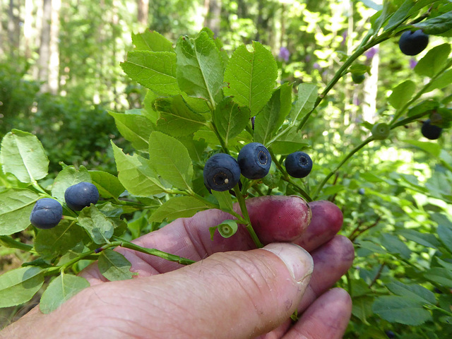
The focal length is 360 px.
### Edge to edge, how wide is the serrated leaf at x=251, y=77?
0.010 meters.

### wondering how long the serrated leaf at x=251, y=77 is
0.015 meters.

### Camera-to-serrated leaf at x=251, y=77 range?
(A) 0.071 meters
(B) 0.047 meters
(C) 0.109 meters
A

